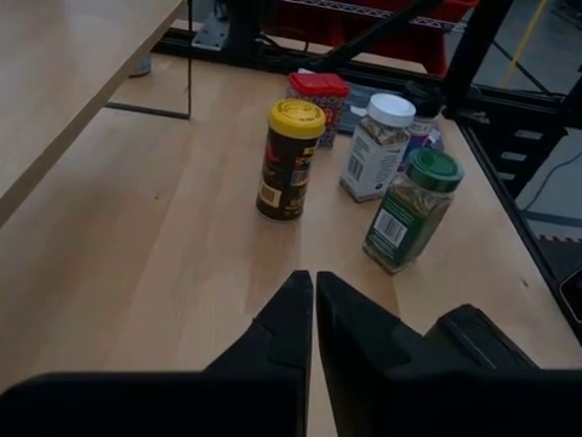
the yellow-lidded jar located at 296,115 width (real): 4.1 cm
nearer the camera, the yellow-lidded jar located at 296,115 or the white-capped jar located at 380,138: the yellow-lidded jar
